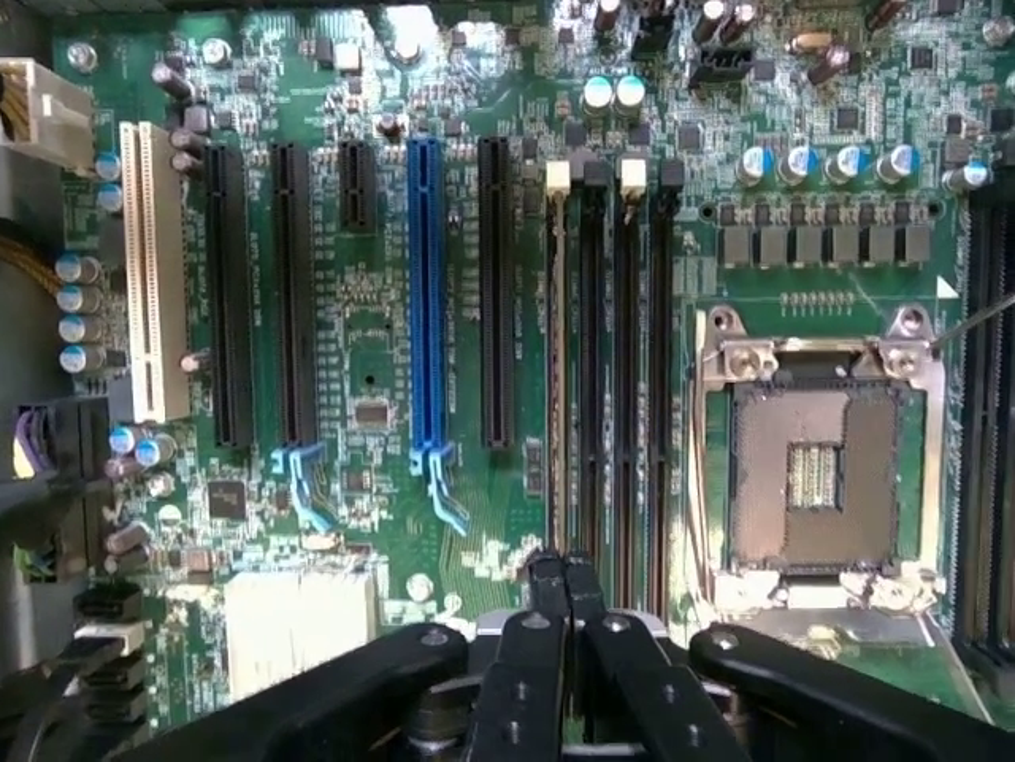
object width the open processor socket (mm): 75
Distance (the open processor socket at (815, 462), the motherboard at (379, 350)) (mm): 137
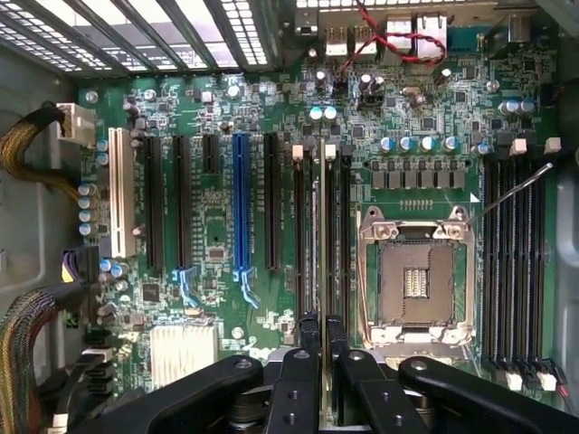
Distance (the open processor socket at (415, 271), the large green motherboard at (218, 226)) (mm): 136
